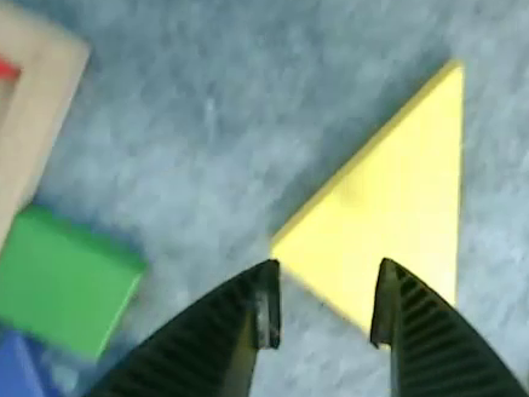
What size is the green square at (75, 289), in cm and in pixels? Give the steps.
Actual size ≈ 3.5 cm
Endpoints: (1, 254), (123, 312)
Size in pixels = √((123 - 1)² + (312 - 254)²) = 135 px
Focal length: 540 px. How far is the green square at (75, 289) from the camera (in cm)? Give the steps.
Depth = focal length · actual size / size in pixels = 540 · 3.5 / 135 = 14.0 cm
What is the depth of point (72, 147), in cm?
14.3
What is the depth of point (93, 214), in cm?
15.1
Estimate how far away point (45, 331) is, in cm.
15.6
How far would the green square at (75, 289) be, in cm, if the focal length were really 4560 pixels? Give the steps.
Depth = focal length · actual size / size in pixels = 4560 · 3.5 / 135 = 118.2 cm
